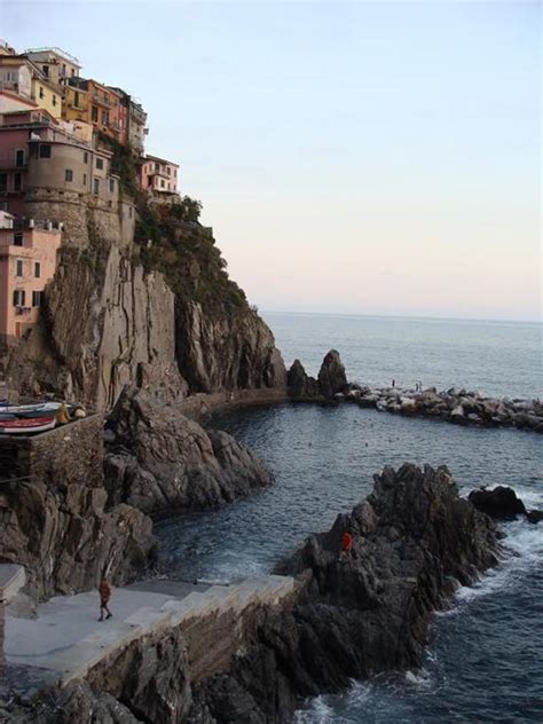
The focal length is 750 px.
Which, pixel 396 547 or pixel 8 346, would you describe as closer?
pixel 396 547

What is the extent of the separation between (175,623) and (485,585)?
62.2 ft

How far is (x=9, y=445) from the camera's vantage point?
34.9 m

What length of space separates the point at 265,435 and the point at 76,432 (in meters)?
34.9

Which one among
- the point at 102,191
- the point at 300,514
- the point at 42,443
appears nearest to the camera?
the point at 42,443

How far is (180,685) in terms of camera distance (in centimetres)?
2305

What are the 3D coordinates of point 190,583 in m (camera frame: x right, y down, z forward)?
(-3.69, 10.12, 34.00)

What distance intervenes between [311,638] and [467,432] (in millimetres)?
54274

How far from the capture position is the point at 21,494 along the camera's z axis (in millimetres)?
31812

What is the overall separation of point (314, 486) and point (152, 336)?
29154 mm

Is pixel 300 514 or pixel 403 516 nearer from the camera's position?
pixel 403 516

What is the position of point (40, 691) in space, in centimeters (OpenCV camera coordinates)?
(-572, 816, 1847)

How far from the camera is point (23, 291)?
193 feet

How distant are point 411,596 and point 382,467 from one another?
30364mm

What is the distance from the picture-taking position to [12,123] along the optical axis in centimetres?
6869

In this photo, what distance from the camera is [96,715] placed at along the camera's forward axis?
18.3 metres

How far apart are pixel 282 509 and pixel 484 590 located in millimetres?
15492

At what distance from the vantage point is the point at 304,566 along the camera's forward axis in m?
33.9

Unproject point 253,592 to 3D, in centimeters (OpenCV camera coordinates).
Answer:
(-69, 896, 2894)

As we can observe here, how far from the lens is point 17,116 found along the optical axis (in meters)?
68.6

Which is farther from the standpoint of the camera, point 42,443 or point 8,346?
point 8,346

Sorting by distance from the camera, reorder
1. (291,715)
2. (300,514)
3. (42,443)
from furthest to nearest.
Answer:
(300,514), (42,443), (291,715)

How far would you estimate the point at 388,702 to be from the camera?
26.7m
